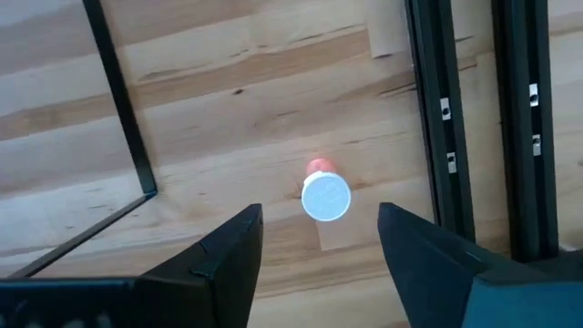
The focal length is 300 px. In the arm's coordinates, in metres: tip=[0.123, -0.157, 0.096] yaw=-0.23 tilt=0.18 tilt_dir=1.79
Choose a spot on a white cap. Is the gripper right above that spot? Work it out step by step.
White cap: pixel (326, 189)
Where the gripper would land: (324, 181)
Gap right in the picture ≈ 0.002 m
Gap up in the picture ≈ -0.004 m
Picture right, in the arm's axes = (cos(yaw), sin(yaw)) = (cos(-0.23), sin(-0.23)) = (0.974, -0.228)
Picture up, in the arm's axes = (-sin(yaw), cos(yaw)) = (0.228, 0.974)
Move = gap right * picture right + gap up * picture up = 0.002 * (0.974, -0.228) + (-0.004) * (0.228, 0.974) = (0.001, -0.004) m
New position = tip + move = (0.123, -0.157) + (0.001, -0.004) = (0.124, -0.161) m
Distance to move = sqrt(0.001^2 + (-0.004)^2) = 0.004 m
Lined up (within 0.02 m)? 0.004 < 0.02, so yes
